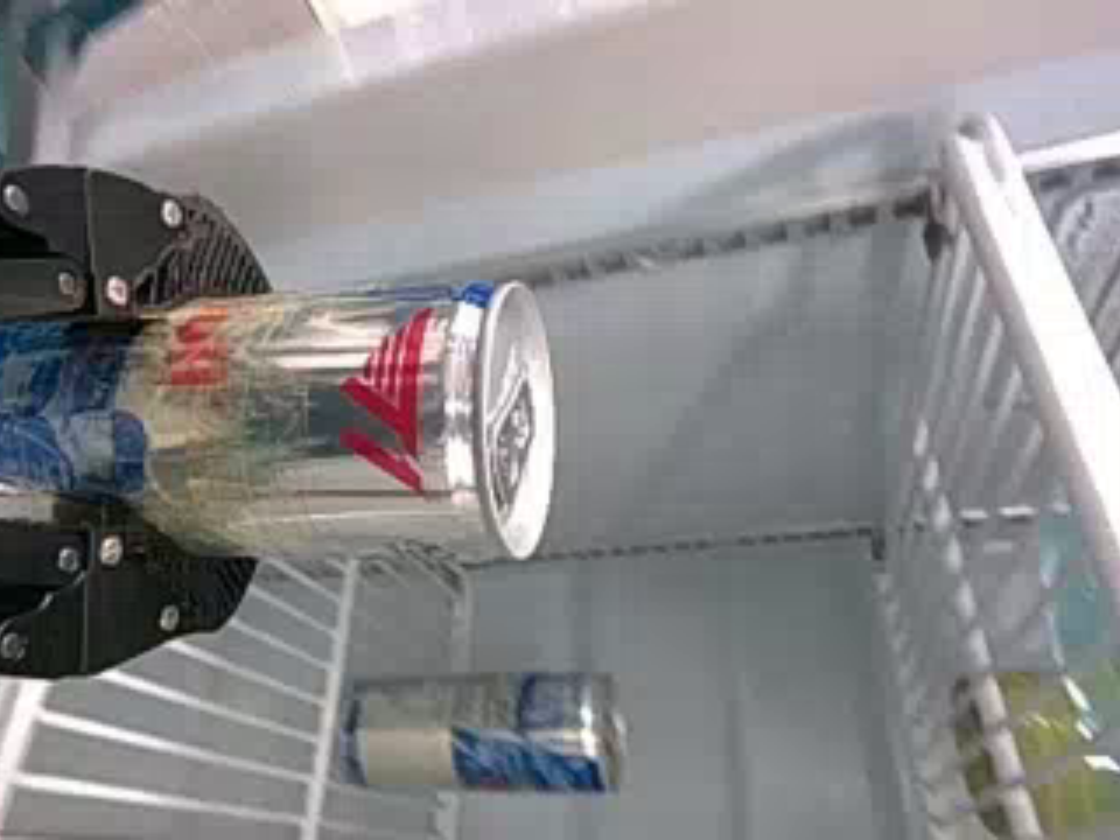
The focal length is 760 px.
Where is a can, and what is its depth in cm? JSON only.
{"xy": [470, 729], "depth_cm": 34.2}
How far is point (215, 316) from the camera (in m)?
0.142
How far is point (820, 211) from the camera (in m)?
0.255
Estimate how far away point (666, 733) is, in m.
0.488
